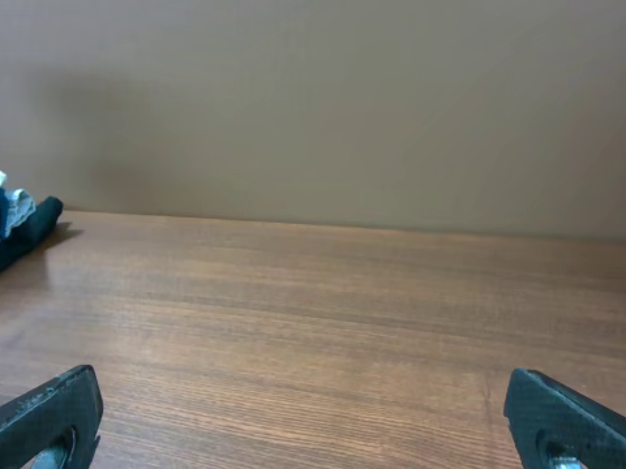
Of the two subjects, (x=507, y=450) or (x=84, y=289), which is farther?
(x=84, y=289)

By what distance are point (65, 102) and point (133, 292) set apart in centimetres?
35.0

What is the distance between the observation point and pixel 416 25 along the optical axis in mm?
496

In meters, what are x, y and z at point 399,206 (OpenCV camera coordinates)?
(0.125, -0.040, 0.610)

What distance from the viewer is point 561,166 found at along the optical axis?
540 mm

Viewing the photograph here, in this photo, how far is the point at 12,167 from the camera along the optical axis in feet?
2.353

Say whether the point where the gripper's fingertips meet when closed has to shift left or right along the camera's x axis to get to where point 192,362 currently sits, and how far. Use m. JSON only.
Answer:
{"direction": "left", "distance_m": 0.107}

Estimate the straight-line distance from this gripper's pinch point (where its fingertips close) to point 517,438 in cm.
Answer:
4.6

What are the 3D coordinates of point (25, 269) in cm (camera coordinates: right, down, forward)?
(-37.2, 4.5, 54.4)

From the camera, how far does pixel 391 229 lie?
62.5 centimetres

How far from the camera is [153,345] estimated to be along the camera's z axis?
401mm

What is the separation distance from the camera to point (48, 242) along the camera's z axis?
0.616 meters

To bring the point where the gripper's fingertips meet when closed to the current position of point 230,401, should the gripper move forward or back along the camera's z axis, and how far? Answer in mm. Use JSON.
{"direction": "forward", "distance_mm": 240}

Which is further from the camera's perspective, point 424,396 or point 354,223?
point 354,223

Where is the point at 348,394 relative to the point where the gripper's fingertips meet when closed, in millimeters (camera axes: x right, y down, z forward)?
(29, 94, 246)

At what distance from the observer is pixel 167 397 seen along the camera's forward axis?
0.341 m

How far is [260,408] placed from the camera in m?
0.329

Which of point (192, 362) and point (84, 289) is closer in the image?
point (192, 362)

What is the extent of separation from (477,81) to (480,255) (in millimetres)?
217

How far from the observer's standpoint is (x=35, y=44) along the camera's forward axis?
603 mm

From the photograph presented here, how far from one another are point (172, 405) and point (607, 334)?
398mm

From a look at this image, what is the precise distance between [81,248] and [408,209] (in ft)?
1.537

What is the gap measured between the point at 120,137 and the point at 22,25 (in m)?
0.195

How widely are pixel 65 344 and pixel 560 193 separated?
0.607m

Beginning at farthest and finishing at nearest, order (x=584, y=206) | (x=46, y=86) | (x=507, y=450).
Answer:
(x=46, y=86), (x=584, y=206), (x=507, y=450)

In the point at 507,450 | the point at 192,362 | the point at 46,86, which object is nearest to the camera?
the point at 507,450

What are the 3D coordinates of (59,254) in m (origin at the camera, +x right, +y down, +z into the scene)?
(-0.350, 0.028, 0.580)
